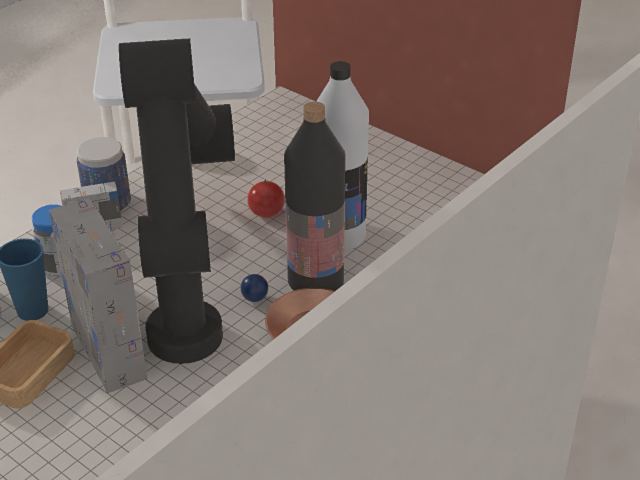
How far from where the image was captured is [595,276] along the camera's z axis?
5.964 feet

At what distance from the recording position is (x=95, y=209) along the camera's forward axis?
4.815ft

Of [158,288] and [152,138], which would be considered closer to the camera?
[152,138]

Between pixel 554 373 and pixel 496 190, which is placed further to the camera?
pixel 554 373

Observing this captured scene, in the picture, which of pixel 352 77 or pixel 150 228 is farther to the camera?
pixel 352 77

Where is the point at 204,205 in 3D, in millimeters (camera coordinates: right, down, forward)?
(-197, -59, 1838)

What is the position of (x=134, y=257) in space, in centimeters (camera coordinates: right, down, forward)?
(-29.8, 2.8, 172.7)

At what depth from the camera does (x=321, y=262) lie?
1606 mm

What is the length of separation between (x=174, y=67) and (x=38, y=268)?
15.58 inches

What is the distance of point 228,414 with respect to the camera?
1.076 meters

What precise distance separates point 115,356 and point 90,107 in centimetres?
224.8

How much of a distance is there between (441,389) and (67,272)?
21.30 inches

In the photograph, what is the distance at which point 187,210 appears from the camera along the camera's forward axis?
1431 millimetres

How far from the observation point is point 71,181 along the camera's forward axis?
3232 millimetres

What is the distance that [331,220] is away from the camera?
5.136 ft

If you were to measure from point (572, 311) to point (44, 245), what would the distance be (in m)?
0.864

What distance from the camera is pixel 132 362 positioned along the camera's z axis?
1480 mm

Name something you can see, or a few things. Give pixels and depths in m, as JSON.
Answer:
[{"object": "ball", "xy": [254, 287], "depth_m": 1.612}, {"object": "box", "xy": [99, 294], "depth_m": 1.386}]
